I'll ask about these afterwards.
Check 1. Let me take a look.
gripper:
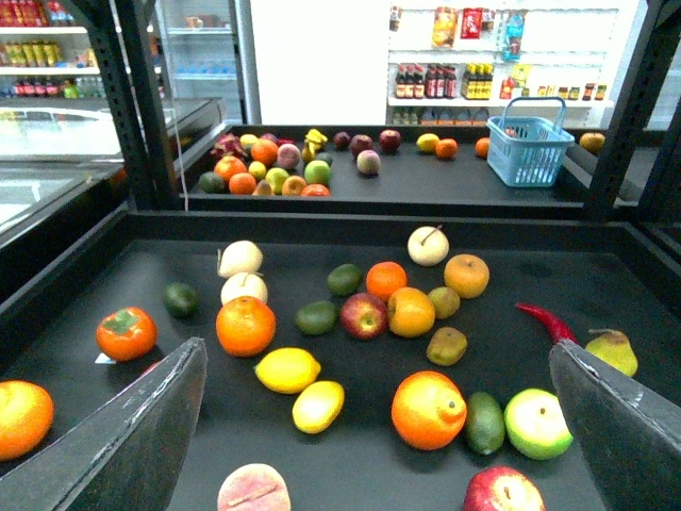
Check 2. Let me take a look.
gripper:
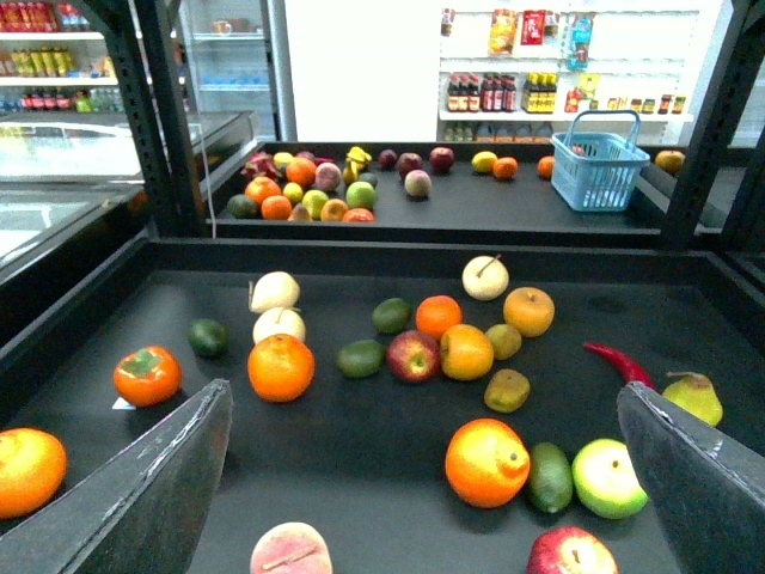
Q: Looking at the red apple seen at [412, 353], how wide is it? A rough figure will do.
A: 0.08 m
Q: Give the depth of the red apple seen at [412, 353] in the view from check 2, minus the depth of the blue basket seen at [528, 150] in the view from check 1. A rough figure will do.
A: -0.67 m
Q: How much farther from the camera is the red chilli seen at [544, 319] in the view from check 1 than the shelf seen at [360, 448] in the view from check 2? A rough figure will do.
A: 0.13 m
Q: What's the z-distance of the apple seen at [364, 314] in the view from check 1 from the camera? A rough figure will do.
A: 0.72 m
